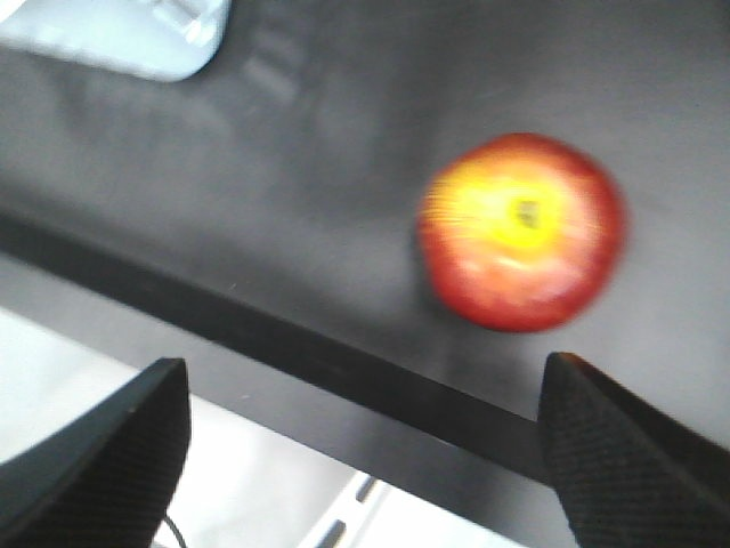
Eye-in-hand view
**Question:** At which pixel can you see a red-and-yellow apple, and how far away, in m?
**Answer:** column 521, row 232, 0.197 m

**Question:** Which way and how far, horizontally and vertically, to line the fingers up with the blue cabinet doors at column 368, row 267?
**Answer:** not visible

